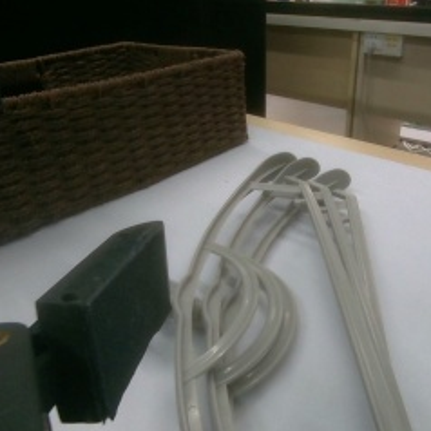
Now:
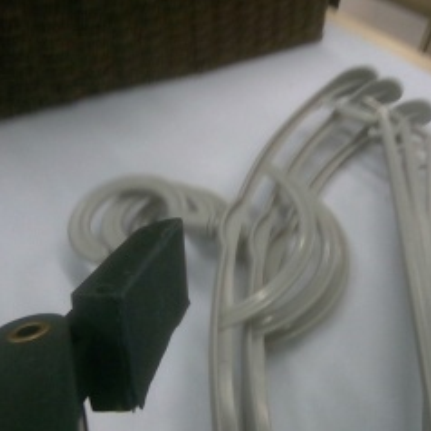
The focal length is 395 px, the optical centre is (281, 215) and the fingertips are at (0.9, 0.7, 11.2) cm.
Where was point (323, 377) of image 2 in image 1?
[287, 415]
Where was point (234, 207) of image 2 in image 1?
[185, 283]
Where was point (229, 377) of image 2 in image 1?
[198, 420]
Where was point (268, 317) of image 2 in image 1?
[228, 368]
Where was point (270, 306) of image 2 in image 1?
[228, 356]
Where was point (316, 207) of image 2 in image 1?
[257, 269]
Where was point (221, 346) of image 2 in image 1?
[188, 396]
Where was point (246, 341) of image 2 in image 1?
[210, 390]
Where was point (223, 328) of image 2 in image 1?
[187, 381]
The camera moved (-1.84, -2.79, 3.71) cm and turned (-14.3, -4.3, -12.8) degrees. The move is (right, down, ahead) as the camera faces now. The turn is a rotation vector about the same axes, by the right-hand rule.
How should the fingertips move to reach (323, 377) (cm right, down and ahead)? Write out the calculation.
Match in image 1: (287, 415)
Lens distortion: small
Corrected for the turn = (287, 415) rotated by (14.3, 4.3, 12.8) degrees = (285, 304)
Disparity in y = 304 − 377 = -73 px
Pixels from centre = 304 − 215 = 89 px
Depth = (focal length × move down − pixels from centre × move ahead) / disparity = (395 × (-2.79) − 89 × 3.71) / (-73) = (-1102.05 − 330.19) / (-73) = -1432.24 / (-73) = 19.6 cm
Right of the camera = (x − centre x) × depth / focal length = (323 − 281) × 19.6 / 395 = 2.1 cm
Down from the camera = (y − centre y) × depth / focal length = (377 − 215) × 19.6 / 395 = 8.0 cm
Offset = (right, down, depth) − fingertips = (2.1, 8.0, 19.6) − (0.9, 0.7, 11.2) = (1.2, 7.3, 8.4) cm
Is that point where the fingertips would close? no
